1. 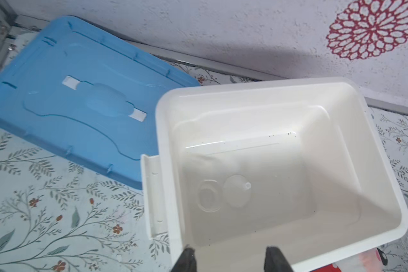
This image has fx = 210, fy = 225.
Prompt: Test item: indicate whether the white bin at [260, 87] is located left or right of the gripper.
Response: right

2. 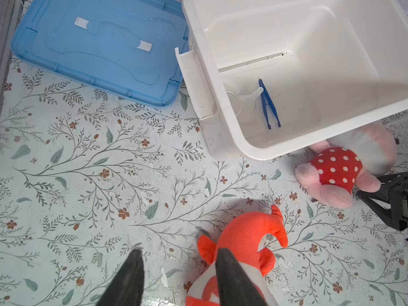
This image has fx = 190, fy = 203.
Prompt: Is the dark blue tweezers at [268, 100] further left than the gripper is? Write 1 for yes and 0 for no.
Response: 0

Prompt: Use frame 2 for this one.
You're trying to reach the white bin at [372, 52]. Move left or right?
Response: right

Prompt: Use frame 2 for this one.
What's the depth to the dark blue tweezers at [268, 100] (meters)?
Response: 0.424 m

